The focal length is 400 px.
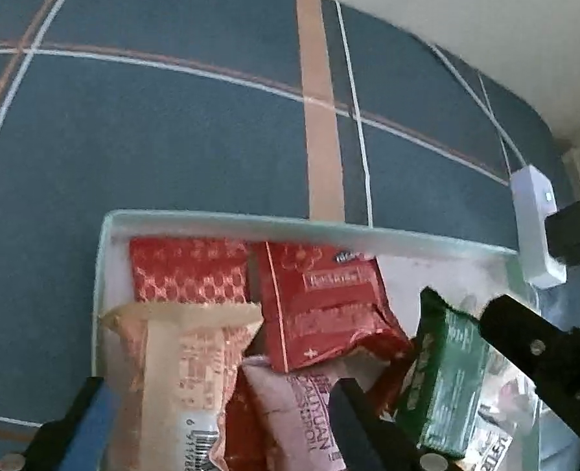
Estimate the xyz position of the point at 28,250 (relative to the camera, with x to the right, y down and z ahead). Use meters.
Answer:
(-0.129, 0.005, 0.168)

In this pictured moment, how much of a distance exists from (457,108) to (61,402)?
1.449 ft

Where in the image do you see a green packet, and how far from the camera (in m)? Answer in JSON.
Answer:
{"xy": [448, 389], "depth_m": 0.175}

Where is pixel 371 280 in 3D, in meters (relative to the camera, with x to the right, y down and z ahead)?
(0.045, 0.024, 0.217)

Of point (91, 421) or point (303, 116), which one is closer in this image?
point (91, 421)

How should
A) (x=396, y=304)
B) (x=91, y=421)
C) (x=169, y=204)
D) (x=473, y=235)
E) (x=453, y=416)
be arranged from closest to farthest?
1. (x=91, y=421)
2. (x=453, y=416)
3. (x=169, y=204)
4. (x=396, y=304)
5. (x=473, y=235)

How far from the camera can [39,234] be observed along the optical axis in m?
0.173

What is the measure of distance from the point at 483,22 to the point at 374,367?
16.84 inches

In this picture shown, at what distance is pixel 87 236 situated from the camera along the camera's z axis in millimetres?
184

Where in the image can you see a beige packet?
(179, 421)

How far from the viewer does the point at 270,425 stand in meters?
0.160

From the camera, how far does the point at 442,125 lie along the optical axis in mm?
368

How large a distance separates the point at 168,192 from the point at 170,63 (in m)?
0.101

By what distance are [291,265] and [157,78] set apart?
0.486 feet

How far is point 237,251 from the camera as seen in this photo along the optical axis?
0.203m

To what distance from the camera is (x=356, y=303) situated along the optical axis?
20.6 cm

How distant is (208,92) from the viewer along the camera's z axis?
0.249 meters

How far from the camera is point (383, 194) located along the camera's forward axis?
0.284 meters

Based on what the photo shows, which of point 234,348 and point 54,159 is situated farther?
point 54,159

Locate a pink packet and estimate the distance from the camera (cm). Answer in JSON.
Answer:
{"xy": [308, 460], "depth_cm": 14.8}
